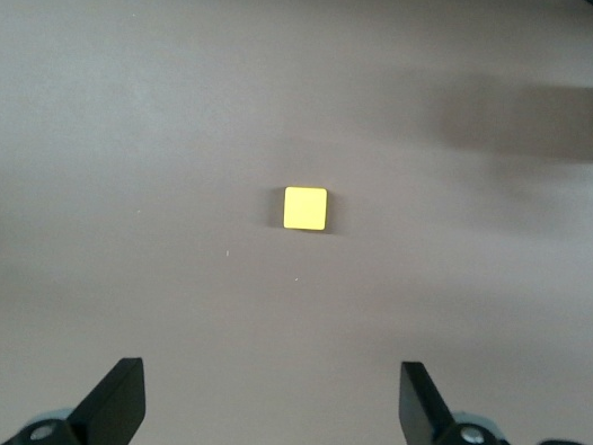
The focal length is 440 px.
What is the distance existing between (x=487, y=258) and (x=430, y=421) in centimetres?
51.1

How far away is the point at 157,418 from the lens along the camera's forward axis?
61.8cm

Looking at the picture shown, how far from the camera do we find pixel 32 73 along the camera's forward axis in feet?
1.87

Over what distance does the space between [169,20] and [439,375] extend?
59.3 centimetres

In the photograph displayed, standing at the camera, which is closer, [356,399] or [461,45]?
[461,45]

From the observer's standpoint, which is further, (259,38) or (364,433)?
(364,433)

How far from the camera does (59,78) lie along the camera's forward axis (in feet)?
1.87

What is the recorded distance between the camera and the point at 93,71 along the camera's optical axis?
56.7 centimetres

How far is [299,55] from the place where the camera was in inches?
21.88

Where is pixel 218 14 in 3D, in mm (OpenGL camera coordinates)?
(-100, 268, -553)

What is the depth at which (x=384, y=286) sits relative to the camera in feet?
1.92

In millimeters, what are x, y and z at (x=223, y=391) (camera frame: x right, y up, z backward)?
(-101, -234, -610)

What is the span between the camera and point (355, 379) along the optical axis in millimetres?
601

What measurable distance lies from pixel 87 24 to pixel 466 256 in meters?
0.58

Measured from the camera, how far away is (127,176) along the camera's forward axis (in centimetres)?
58.1

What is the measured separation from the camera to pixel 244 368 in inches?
23.82

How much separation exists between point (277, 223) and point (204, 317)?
163 mm

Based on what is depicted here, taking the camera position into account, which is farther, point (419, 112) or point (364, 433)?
point (364, 433)

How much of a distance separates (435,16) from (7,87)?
56.6 centimetres

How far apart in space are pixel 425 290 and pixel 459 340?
3.36 inches

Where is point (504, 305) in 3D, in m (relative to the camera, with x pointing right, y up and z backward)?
(0.280, -0.113, -0.582)
